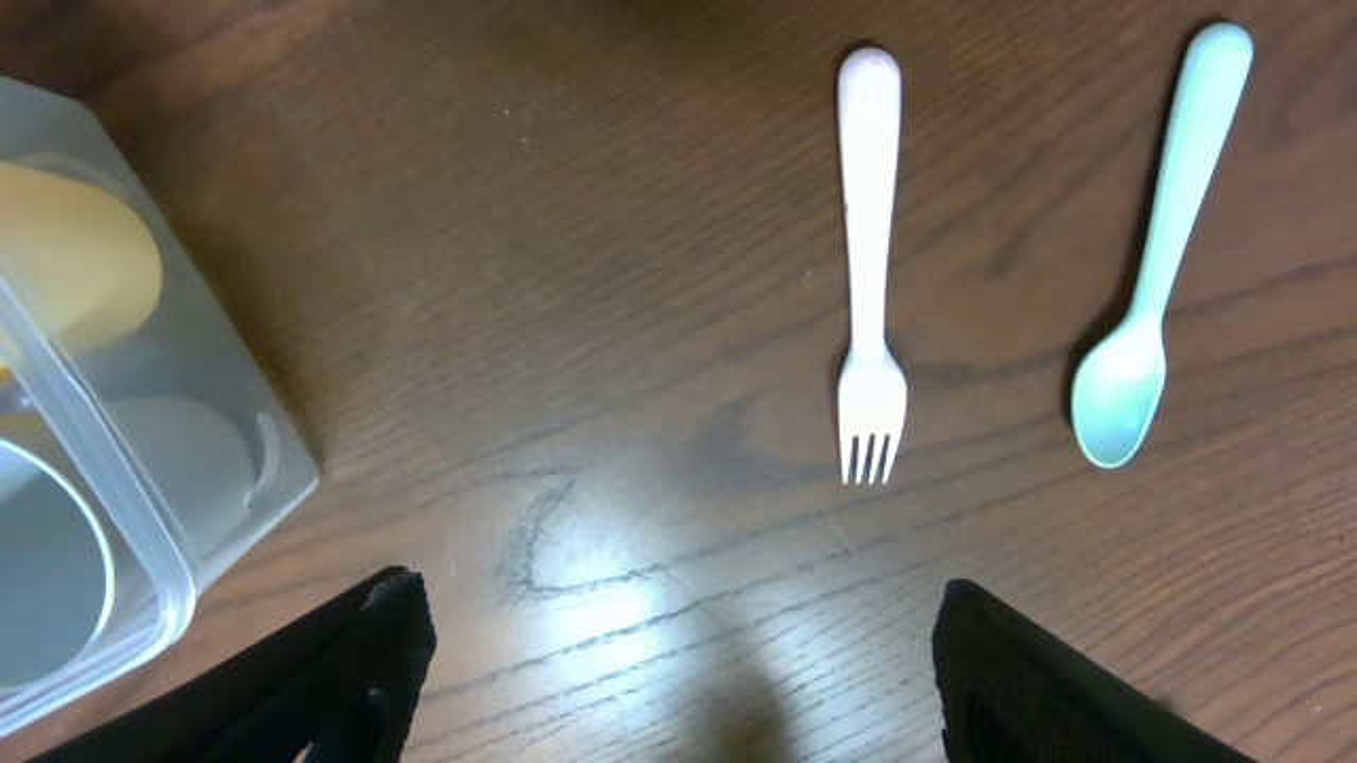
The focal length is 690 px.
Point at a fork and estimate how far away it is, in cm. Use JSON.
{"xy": [874, 393], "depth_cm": 25.6}
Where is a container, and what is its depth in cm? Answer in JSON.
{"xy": [157, 467], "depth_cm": 18.5}
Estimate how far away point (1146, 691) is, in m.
0.290
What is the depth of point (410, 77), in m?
0.241
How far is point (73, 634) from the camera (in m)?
0.184
